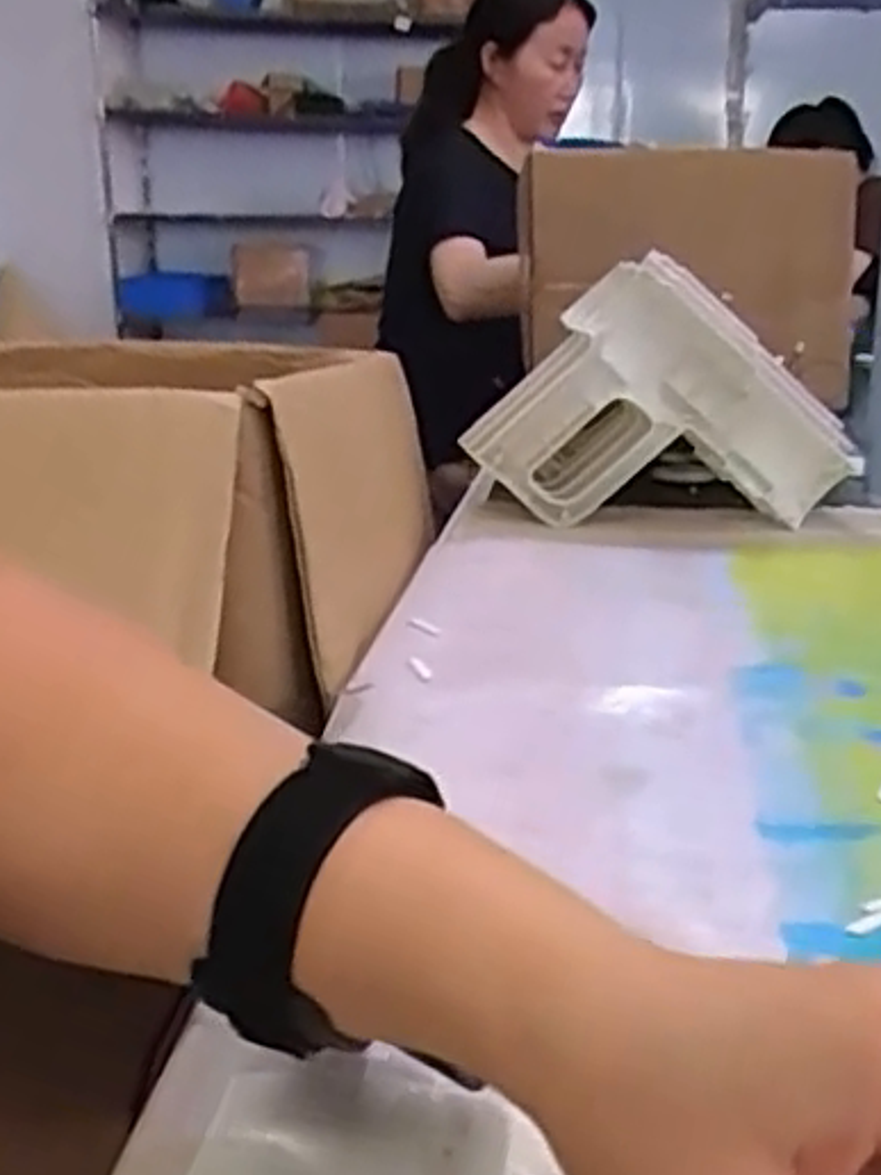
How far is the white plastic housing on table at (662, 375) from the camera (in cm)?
91.1
